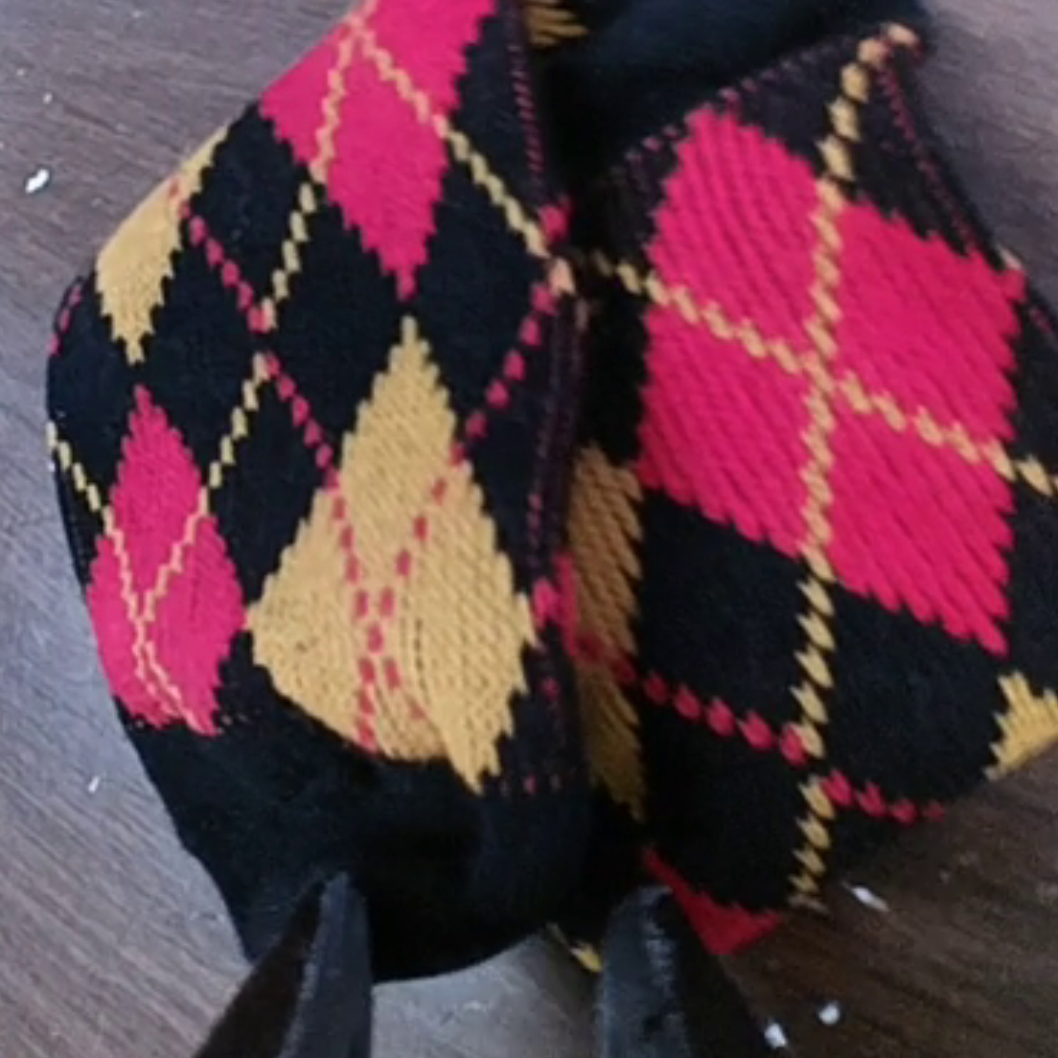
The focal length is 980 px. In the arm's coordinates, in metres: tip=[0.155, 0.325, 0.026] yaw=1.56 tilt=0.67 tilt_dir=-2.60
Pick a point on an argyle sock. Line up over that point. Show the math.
Argyle sock: pixel (599, 487)
Spot straight below the gripper: (484, 918)
Gap right in the image ≈ 0.014 m
Gap up in the image ≈ 0.045 m
Image right, in the arm's axes = (cos(yaw), sin(yaw)) = (cos(1.56), sin(1.56)) = (0.011, 1.000)
Image up, in the arm's axes = (-sin(yaw), cos(yaw)) = (-1.000, 0.011)
Move = gap right * image right + gap up * image up = 0.014 * (0.011, 1.000) + 0.045 * (-1.000, 0.011) = (-0.045, 0.014) m
Target = tip + move = (0.155, 0.325) + (-0.045, 0.014) = (0.110, 0.339) m
Distance to move = sqrt((-0.045)^2 + 0.014^2) = 0.047 m
Already lined up (within 0.02 m)? 0.047 >= 0.02, so no
